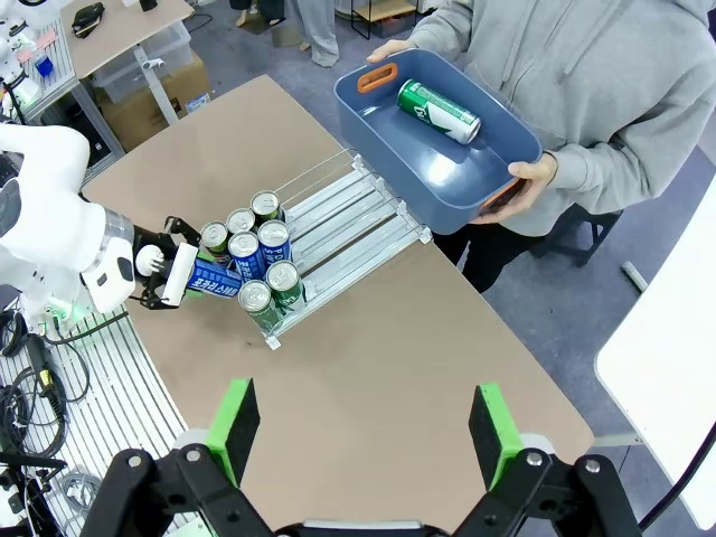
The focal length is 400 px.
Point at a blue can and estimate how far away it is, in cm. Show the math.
Pixel: (213, 279)
Edge pixels: (211, 293), (219, 265)
Span in the image = √((219 − 211)² + (293 − 265)²) = 29 px
Actual span ≈ 4.8 cm
Depth = focal length × actual span ÷ span in the image = 400 × 4.8 ÷ 29 = 66.2 cm
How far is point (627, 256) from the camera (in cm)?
179.2
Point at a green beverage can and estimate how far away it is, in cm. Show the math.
Pixel: (282, 274)
Edge pixels: (272, 292), (300, 279)
Span in the image = √((300 − 272)² + (292 − 279)²) = 31 px
Actual span ≈ 4.9 cm
Depth = focal length × actual span ÷ span in the image = 400 × 4.9 ÷ 31 = 63.2 cm
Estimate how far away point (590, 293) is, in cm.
172.5
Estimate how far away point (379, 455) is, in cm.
65.3
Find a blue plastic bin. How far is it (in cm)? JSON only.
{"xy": [445, 179], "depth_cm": 63.2}
